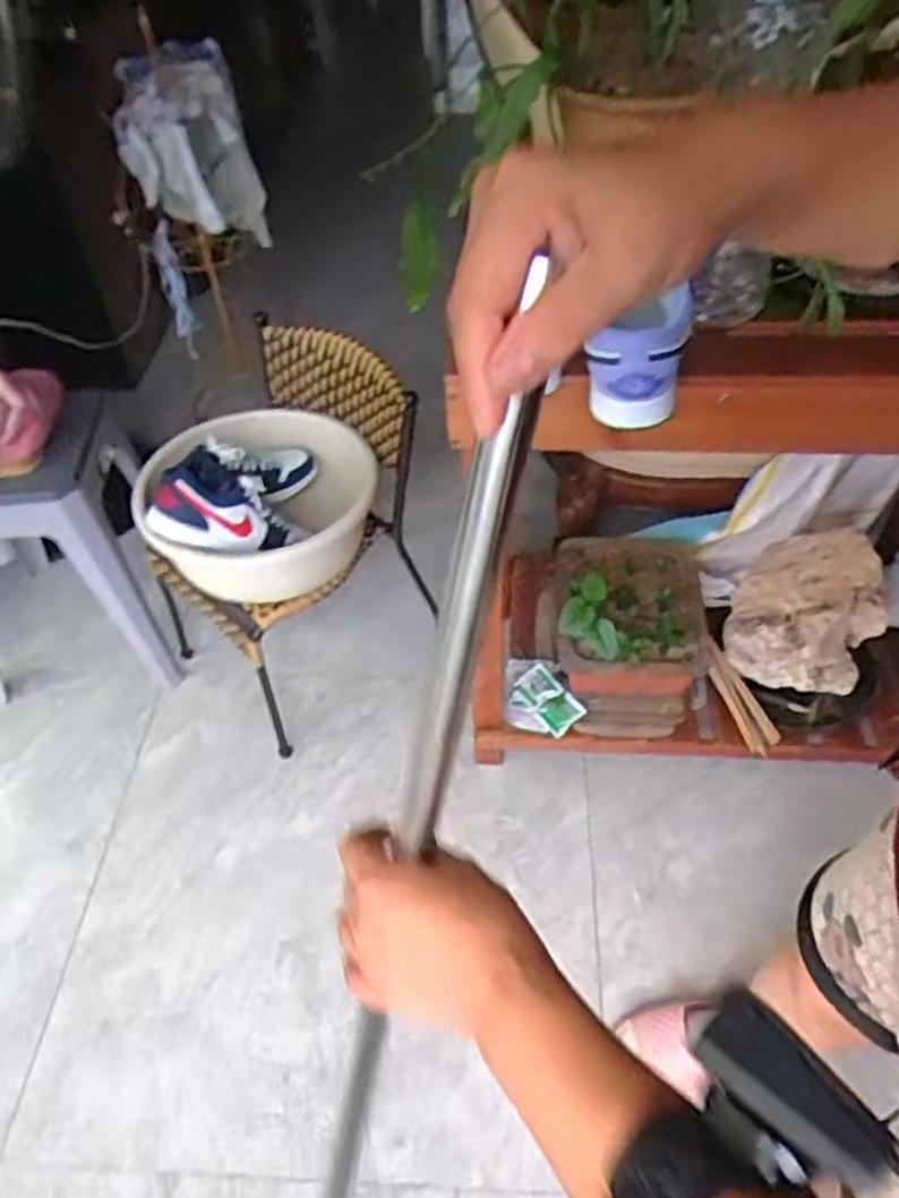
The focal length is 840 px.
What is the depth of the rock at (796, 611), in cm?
129.5
